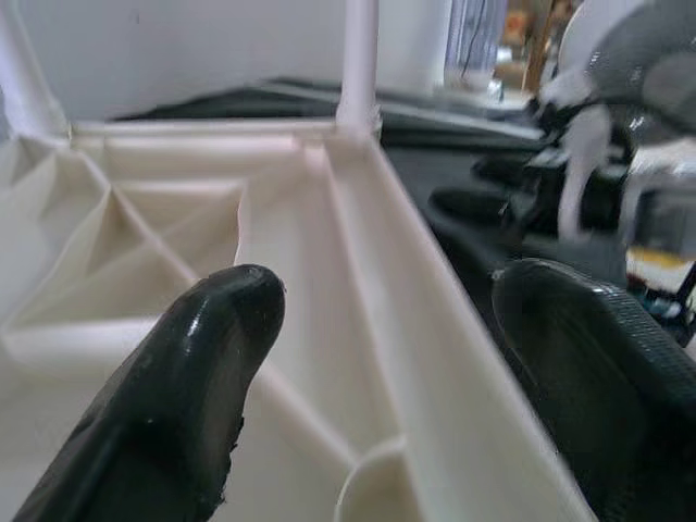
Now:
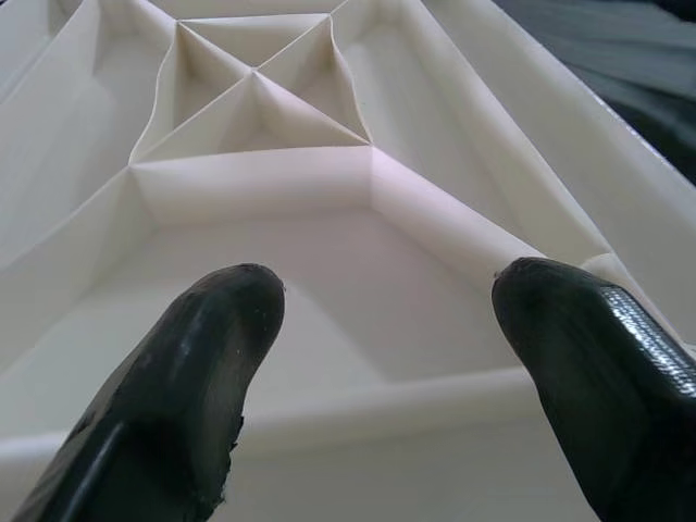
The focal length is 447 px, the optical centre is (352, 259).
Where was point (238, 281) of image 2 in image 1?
on the gripper
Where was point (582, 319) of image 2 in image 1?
on the gripper
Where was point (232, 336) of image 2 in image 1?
on the gripper
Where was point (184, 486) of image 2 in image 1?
on the gripper
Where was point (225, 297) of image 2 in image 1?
on the gripper
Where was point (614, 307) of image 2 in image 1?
on the gripper
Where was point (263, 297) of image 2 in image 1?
on the gripper
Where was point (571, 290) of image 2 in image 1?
on the gripper
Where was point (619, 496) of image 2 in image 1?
on the gripper
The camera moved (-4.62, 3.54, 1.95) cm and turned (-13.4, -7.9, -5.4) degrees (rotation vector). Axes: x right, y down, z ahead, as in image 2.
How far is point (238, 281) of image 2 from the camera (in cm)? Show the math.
Same point in image 1: it moves with the camera, so can't triangulate
Depth ≈ 8.5 cm
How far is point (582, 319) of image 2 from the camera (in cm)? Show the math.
Same point in image 1: it moves with the camera, so can't triangulate
Depth ≈ 6.9 cm
